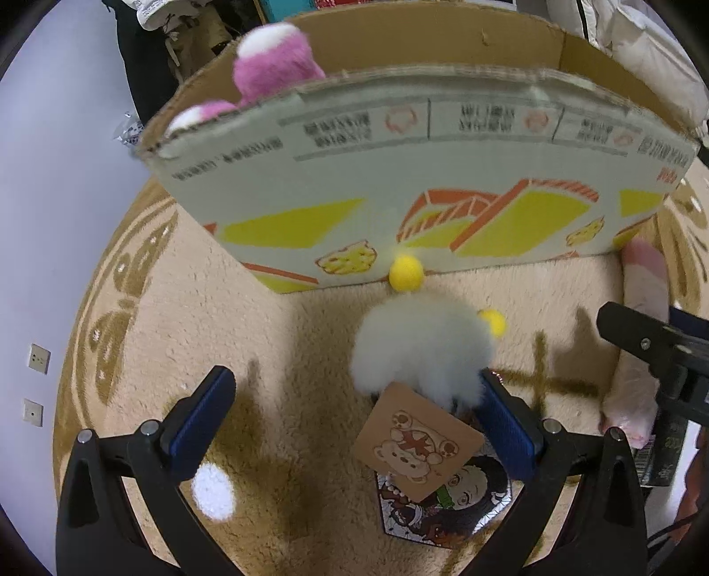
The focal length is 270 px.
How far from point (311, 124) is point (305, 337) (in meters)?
0.11

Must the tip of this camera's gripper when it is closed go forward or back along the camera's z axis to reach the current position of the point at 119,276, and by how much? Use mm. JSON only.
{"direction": "forward", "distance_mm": 82}

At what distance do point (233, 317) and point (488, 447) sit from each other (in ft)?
0.51

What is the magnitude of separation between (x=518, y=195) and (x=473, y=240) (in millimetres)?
33

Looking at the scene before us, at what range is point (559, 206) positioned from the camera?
3.35 inches

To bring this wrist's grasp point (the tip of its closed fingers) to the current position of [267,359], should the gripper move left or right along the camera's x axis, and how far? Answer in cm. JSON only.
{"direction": "left", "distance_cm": 4.5}

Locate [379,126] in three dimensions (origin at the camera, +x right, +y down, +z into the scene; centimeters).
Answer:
(0.7, -3.9, 5.8)

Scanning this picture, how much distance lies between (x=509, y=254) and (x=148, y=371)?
0.23 m

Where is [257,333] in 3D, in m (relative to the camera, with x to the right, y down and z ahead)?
(-0.053, 0.025, 0.147)

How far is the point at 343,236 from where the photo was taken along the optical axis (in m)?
0.10

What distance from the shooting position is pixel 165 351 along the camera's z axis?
5.89 inches

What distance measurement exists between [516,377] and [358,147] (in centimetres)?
12.3

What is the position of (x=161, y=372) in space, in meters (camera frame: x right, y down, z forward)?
(-0.125, 0.055, 0.143)

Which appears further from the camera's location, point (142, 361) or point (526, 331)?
point (142, 361)

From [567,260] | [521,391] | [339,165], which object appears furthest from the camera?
[567,260]

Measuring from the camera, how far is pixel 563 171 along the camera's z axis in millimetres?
67

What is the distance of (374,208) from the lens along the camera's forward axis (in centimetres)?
8.9

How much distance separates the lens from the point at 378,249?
0.12 metres

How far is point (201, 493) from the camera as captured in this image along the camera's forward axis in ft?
0.35

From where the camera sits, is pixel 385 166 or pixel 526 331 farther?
pixel 526 331

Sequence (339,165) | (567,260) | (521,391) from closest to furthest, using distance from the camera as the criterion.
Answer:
(339,165)
(521,391)
(567,260)

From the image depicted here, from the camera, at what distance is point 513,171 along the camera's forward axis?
0.233 ft

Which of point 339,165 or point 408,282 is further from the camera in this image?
point 408,282

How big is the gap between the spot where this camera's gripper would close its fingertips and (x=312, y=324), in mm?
29

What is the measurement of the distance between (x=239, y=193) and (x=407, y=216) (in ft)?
0.19

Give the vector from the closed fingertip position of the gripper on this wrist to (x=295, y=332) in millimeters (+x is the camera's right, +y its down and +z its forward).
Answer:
(-30, -12, 13)

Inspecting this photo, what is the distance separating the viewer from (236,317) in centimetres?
15.4
